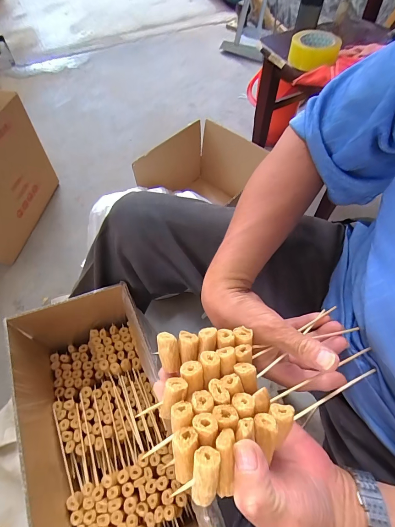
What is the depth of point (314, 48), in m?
0.75
